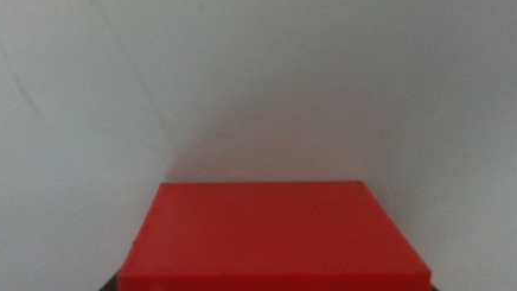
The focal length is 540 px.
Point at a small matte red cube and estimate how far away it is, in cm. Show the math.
Position in the image: (275, 273)
Opposite edges: (119, 286), (429, 282)
Apparent size = sqrt((429 - 119)**2 + (286 - 282)**2) = 310 px
True size ~ 5.0 cm
Distance = focal length * true size / apparent size = 540 * 5.0 / 310 = 8.7 cm
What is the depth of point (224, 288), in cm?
8.6
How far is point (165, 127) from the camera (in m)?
0.129
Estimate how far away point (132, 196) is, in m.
0.134
